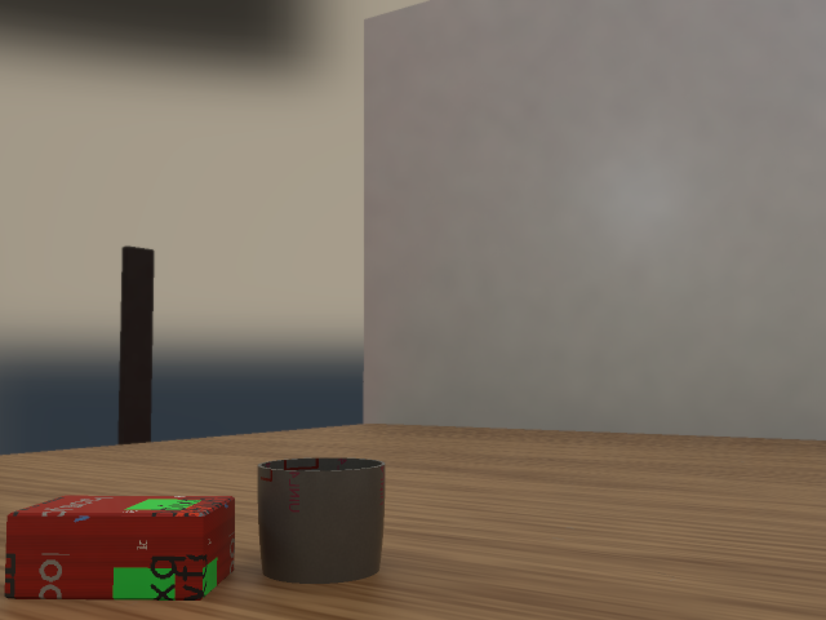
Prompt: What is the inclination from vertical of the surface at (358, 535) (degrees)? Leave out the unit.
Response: 4

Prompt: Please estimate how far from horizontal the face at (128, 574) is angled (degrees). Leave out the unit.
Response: 90

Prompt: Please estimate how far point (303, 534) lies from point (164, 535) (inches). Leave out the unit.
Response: 1.6

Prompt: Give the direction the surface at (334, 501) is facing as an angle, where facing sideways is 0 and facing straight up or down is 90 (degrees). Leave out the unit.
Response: 1

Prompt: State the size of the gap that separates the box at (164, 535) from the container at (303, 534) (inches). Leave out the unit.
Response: 0.3

